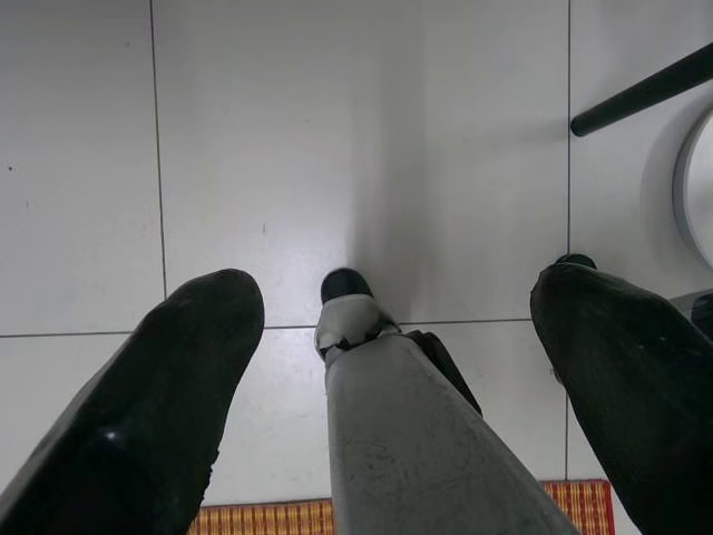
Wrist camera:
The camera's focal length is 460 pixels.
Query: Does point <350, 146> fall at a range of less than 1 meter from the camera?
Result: Yes
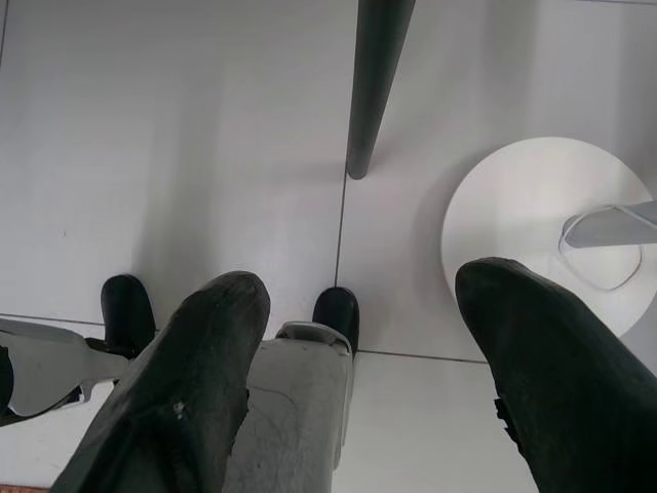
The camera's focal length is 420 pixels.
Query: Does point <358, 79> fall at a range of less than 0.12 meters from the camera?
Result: No
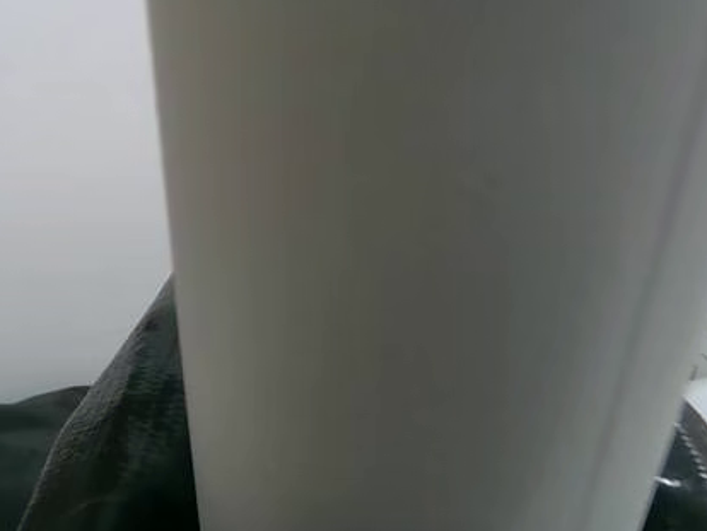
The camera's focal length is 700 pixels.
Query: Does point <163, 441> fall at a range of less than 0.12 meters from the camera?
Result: Yes
